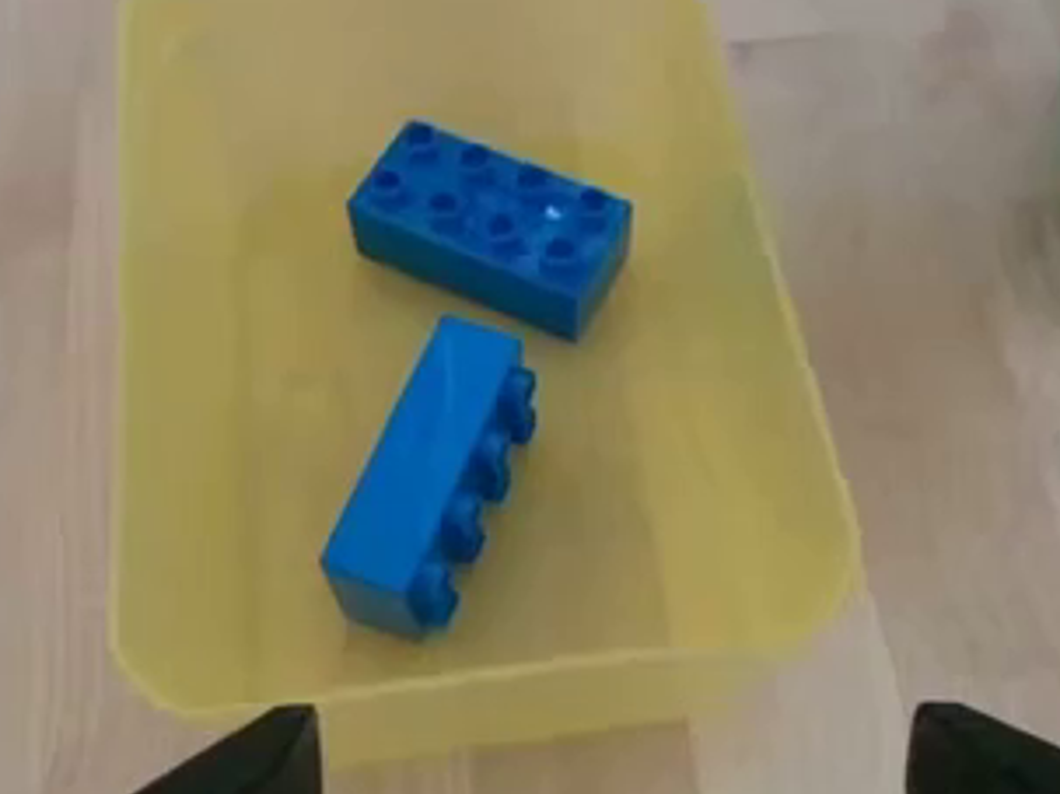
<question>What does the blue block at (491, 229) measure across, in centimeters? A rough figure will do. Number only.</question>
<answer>3</answer>
